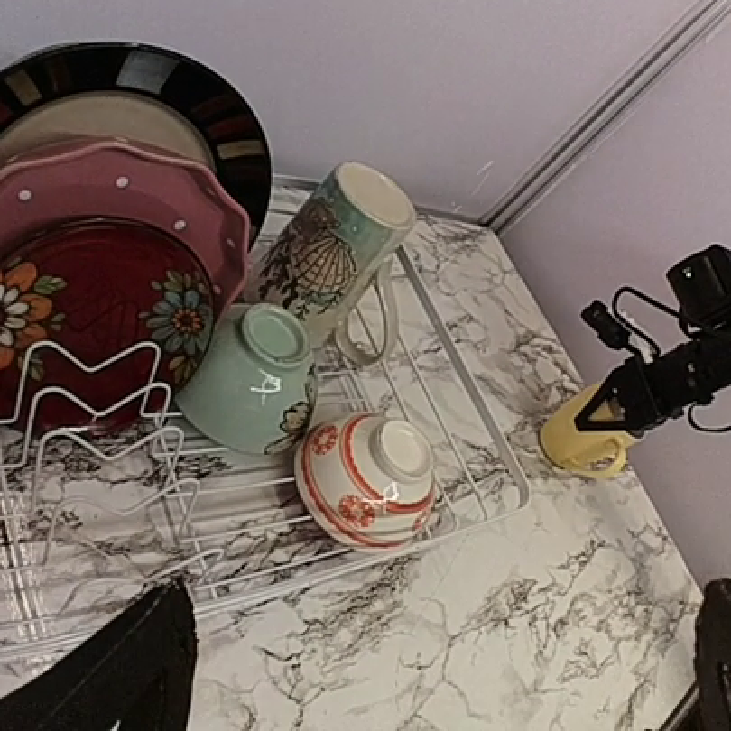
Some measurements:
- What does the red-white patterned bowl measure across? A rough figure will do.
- 9 centimeters
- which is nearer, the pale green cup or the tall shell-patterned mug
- The pale green cup
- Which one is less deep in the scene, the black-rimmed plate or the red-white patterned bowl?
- The black-rimmed plate
